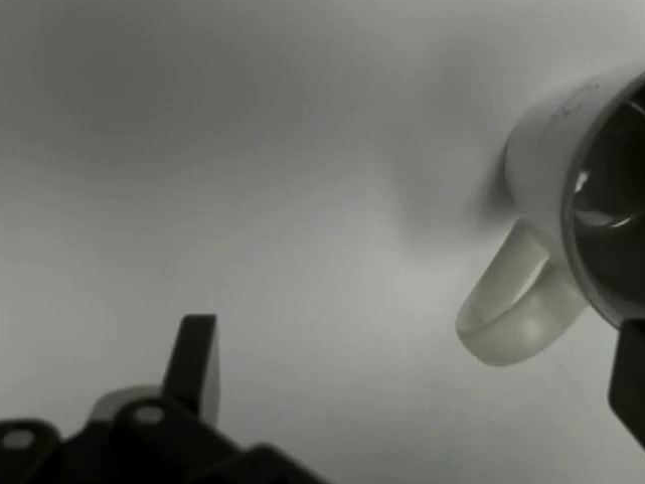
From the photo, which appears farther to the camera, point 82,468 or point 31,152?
point 31,152

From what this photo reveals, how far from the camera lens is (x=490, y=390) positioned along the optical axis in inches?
13.50

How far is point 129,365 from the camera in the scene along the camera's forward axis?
0.349 meters

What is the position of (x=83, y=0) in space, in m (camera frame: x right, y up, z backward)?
(-0.103, 0.104, -0.315)

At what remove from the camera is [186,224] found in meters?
0.333

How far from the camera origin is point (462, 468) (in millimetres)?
351

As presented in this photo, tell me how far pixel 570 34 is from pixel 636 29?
2.6 cm

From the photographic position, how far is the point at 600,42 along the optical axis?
31.0 centimetres

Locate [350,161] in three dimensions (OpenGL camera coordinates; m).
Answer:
(0.012, 0.035, -0.324)

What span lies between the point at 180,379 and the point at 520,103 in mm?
232

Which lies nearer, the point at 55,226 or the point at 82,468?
the point at 82,468

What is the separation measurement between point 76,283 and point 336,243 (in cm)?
12.4

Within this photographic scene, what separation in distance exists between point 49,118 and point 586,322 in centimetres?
25.6

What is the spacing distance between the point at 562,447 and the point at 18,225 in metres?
0.273

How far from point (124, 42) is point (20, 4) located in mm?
48

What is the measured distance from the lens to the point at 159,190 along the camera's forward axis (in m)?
0.330

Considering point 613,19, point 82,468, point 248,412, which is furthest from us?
point 248,412

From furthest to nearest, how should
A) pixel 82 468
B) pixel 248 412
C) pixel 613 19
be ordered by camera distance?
1. pixel 248 412
2. pixel 613 19
3. pixel 82 468

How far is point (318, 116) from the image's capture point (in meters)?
0.320

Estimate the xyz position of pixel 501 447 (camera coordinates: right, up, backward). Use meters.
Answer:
(0.083, -0.096, -0.348)

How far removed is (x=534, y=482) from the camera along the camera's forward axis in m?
0.351

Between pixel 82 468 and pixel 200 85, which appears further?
pixel 200 85

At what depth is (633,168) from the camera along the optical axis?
0.313 m
